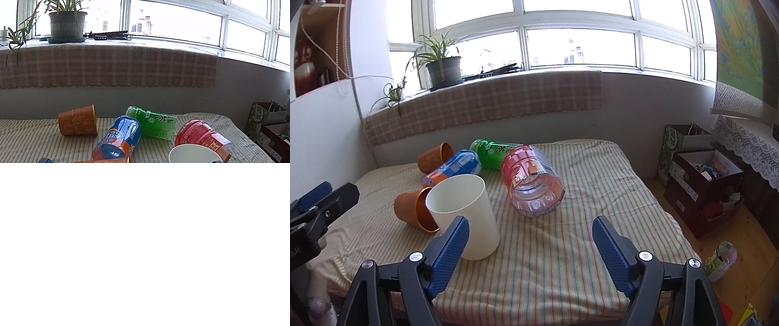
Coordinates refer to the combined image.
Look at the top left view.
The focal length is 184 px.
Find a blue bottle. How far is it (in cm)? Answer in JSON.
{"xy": [118, 139], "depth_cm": 30.2}
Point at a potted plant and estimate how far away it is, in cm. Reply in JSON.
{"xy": [66, 19], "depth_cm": 55.1}
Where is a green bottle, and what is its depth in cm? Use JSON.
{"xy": [154, 121], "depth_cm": 40.1}
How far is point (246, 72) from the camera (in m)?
0.663
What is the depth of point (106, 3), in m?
1.145
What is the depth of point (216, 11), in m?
1.249
